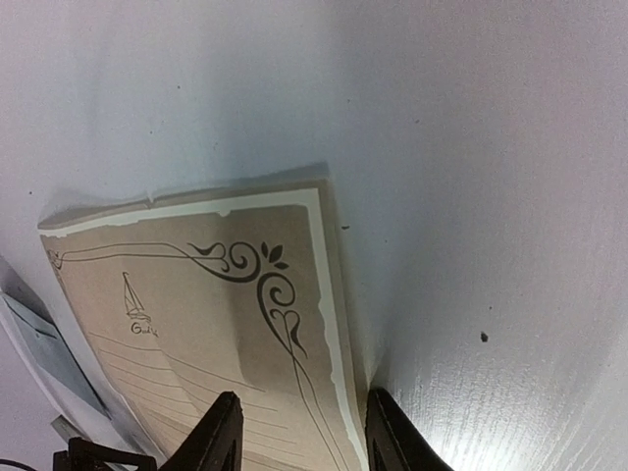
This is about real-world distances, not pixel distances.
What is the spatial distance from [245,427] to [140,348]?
6.4 centimetres

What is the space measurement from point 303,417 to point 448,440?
0.052m

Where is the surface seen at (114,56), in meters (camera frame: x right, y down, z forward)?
(-0.060, -0.056, 0.083)

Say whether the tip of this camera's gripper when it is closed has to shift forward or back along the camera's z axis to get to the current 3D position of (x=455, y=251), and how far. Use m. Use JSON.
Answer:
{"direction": "back", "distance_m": 0.027}

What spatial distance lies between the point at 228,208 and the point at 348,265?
3.5 cm

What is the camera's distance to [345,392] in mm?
97

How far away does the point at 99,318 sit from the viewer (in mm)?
157

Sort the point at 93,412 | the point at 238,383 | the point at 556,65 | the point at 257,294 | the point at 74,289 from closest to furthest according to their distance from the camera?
the point at 556,65
the point at 257,294
the point at 238,383
the point at 74,289
the point at 93,412

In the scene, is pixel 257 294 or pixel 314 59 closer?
pixel 314 59

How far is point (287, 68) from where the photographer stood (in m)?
0.065

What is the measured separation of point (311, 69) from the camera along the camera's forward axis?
0.208ft

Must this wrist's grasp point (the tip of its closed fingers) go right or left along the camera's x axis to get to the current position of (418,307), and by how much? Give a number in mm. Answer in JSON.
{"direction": "right", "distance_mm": 27}

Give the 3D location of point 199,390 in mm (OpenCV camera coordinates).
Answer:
(-48, 69, 136)

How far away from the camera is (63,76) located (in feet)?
0.320

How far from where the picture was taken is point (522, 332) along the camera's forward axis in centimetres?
6.6

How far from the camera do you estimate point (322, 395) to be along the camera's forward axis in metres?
0.102

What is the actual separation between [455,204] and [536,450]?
89 mm

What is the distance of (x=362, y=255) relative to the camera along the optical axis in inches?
2.99

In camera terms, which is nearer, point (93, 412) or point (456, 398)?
point (456, 398)

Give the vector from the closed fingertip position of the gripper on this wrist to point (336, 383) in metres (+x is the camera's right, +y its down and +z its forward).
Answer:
(0.009, -0.007, 0.003)

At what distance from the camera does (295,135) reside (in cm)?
7.1

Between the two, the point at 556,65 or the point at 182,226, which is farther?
the point at 182,226

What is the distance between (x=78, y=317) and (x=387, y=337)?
0.629 ft

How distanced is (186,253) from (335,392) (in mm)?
64

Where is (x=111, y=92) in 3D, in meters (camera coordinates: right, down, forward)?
(-0.063, -0.046, 0.089)

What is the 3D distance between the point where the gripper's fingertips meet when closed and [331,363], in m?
0.017

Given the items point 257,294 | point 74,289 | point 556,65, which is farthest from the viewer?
point 74,289
